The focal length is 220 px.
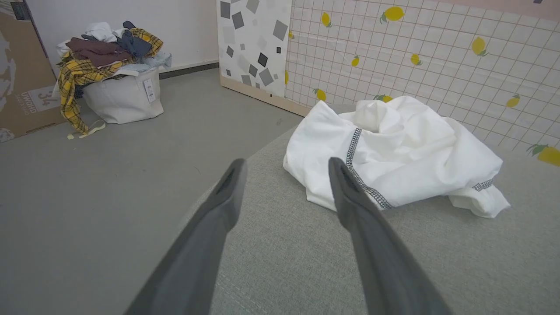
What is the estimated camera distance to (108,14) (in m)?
1.236

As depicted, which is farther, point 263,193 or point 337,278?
point 263,193

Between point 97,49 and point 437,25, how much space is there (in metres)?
1.360

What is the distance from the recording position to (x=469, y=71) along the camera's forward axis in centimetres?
75.1

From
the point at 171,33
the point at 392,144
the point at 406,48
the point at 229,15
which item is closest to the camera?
the point at 392,144

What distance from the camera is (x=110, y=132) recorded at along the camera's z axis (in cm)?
106.3

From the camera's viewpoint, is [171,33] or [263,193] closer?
[263,193]

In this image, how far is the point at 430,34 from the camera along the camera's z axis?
77.2 cm

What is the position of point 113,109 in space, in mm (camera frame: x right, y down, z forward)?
(-831, -207, 1055)

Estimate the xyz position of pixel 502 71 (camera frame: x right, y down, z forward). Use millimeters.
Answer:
(772, -270, 696)

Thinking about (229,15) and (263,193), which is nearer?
(263,193)

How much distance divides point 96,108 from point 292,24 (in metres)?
1.083

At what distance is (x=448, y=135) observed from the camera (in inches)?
10.36

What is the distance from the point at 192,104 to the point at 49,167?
2.454 ft

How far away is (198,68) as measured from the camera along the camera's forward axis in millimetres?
1841

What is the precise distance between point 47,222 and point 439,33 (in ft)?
4.860

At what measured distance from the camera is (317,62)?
3.520ft

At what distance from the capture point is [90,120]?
1134mm

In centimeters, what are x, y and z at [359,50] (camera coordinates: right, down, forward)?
(35.7, -44.1, 93.7)

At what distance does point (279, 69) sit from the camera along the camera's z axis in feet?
3.986

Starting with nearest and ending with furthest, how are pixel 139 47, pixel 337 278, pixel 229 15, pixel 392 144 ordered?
pixel 337 278 < pixel 392 144 < pixel 139 47 < pixel 229 15

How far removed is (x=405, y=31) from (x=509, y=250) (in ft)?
2.827

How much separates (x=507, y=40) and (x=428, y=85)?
0.860 feet
